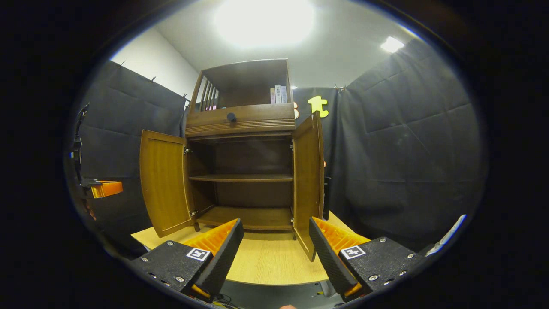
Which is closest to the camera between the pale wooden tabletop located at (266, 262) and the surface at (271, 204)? the pale wooden tabletop located at (266, 262)
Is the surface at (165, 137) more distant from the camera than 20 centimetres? yes
